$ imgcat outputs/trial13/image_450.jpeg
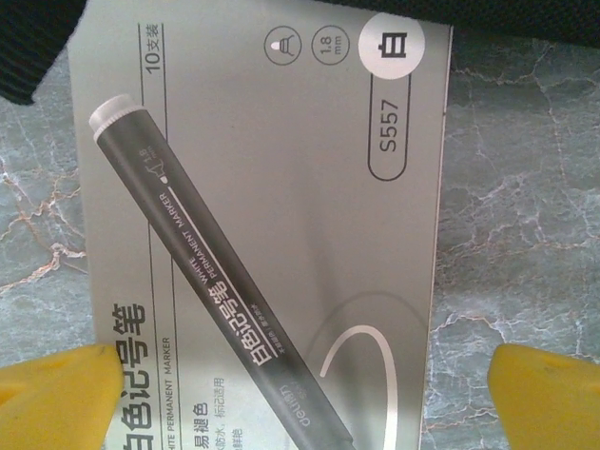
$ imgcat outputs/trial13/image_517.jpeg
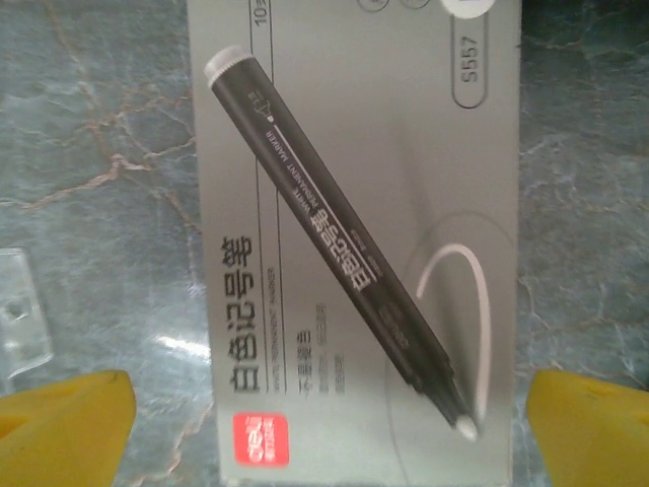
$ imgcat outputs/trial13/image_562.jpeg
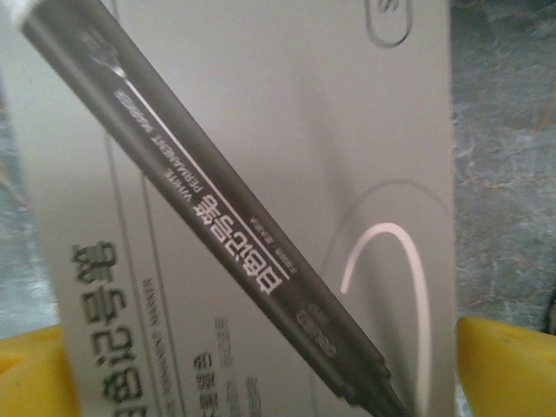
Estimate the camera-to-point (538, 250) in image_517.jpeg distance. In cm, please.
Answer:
That's 13.6cm.
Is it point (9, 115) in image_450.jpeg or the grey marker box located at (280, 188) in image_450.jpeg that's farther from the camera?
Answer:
Point (9, 115) in image_450.jpeg sits farther back.
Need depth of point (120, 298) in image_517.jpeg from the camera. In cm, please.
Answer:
Depth: 14.9cm.
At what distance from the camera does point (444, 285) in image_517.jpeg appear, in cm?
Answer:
Maybe 10.6cm.
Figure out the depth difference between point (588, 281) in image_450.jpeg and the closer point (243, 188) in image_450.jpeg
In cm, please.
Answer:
Roughly 3.4cm.
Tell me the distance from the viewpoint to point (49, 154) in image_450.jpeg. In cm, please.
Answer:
Looks like 12.1cm.
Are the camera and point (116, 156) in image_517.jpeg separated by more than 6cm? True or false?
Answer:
True
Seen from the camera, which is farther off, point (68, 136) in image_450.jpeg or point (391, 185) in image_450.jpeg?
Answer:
It's point (68, 136) in image_450.jpeg.
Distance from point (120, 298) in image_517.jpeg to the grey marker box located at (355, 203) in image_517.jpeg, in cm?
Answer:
It comes to 10.2cm.
